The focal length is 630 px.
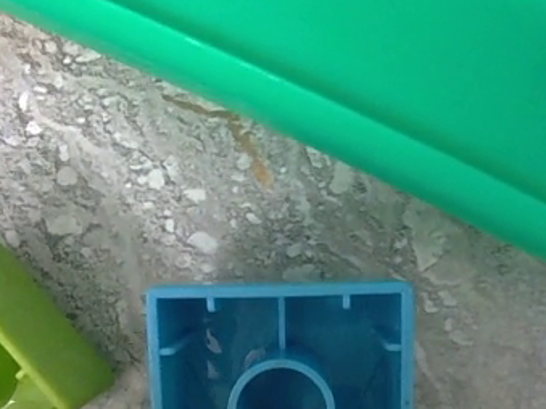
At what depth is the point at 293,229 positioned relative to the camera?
0.099m

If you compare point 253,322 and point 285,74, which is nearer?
point 285,74

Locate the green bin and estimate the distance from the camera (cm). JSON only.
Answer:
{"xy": [324, 28], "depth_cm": 6.1}

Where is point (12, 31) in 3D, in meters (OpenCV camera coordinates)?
(-0.042, -0.028, 0.105)

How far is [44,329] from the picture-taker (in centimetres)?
9.0

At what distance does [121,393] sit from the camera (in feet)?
0.325

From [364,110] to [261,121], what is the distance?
1.3 cm

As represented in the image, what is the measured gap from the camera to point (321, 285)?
76mm

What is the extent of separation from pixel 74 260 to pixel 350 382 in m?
0.048

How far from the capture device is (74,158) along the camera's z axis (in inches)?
4.04

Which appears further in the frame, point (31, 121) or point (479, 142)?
point (31, 121)

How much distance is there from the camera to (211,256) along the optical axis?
10.0cm

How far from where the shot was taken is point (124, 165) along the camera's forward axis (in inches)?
4.01

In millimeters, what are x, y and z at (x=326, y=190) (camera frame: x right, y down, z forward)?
(8, -2, 99)

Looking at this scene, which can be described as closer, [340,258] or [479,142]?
[479,142]

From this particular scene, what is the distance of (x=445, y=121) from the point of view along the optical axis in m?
0.062
